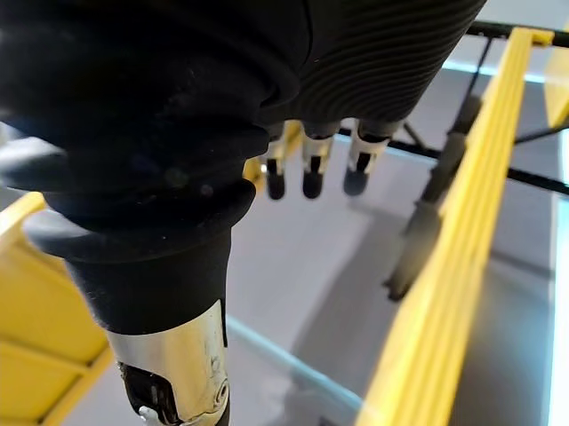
* **proximity winner the spot at [69, 158] vs the spot at [194, 366]:** The spot at [69, 158]
* **true distance the spot at [130, 336] to the spot at [69, 158]:** 5.0 cm
* **the spot at [187, 160] / the spot at [194, 366] distance:** 6.3 cm
